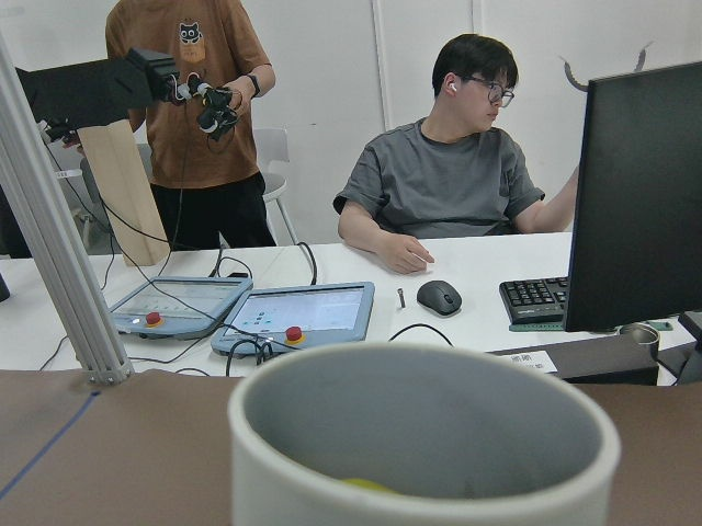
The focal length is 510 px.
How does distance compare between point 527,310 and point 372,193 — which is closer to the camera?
point 527,310

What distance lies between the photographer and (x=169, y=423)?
660 mm

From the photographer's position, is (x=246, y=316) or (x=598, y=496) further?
(x=246, y=316)

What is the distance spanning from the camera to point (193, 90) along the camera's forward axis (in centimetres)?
122.3

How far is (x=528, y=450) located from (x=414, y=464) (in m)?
0.035

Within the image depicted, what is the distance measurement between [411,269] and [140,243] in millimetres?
774

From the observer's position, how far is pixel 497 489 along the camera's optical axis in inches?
5.80

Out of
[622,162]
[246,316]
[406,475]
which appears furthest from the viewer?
[246,316]

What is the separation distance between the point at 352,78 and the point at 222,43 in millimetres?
829

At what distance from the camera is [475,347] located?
2.869ft

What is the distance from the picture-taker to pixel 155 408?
0.692 metres

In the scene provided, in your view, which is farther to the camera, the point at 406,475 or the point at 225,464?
the point at 225,464

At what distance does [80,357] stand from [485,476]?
74.0cm

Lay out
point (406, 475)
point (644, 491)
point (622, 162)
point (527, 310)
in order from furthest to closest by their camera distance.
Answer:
point (527, 310) > point (622, 162) > point (644, 491) > point (406, 475)

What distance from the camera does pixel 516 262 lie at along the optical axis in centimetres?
113.3

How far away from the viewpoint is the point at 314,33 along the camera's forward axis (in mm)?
2297

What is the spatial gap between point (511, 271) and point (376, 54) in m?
1.543

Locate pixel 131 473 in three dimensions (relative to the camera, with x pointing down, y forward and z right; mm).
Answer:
(248, 589, -257)

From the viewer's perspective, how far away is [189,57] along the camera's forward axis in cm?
162.5

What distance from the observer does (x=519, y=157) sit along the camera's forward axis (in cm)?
143.8

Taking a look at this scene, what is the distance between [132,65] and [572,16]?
1806mm

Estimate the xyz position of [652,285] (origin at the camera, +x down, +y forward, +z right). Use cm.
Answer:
(3.0, 62.9, 37.2)

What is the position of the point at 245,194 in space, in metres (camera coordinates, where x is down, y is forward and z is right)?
(-0.236, 1.790, -0.378)
